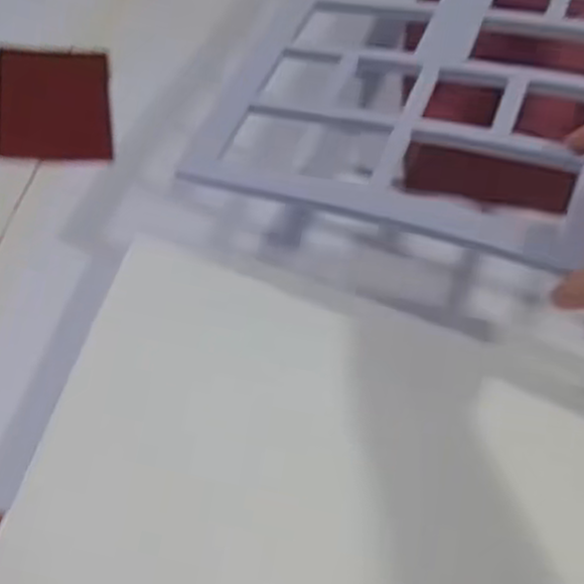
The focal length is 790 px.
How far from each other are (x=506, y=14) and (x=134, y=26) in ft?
1.085

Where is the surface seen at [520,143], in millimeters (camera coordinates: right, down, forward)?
(135, -90, 520)

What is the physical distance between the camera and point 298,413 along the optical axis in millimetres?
516

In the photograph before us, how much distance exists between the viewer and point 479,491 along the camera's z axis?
49.9 centimetres

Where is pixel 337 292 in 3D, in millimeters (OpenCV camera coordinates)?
(30, 1, 582)

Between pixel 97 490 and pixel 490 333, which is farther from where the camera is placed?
pixel 490 333

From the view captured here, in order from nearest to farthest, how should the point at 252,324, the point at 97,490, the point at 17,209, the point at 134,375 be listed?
the point at 97,490 < the point at 134,375 < the point at 252,324 < the point at 17,209

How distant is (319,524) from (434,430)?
95mm

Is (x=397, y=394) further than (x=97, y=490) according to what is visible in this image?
Yes

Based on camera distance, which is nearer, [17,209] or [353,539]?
[353,539]

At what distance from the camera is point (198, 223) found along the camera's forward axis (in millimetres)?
637

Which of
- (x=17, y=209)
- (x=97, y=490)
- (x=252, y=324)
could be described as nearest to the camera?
(x=97, y=490)

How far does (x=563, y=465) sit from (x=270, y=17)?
440 millimetres

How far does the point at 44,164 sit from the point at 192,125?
131 mm

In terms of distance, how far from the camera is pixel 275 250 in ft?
2.059

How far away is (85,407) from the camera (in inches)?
18.70

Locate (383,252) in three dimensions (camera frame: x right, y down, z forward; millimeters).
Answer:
(67, -30, 641)

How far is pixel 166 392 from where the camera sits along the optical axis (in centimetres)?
50.0

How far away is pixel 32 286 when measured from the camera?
1.889 ft

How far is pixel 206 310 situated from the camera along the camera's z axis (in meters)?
0.544

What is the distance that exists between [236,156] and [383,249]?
146 millimetres

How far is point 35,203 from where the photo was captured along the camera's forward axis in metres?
0.622

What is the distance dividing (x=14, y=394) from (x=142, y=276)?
0.399ft
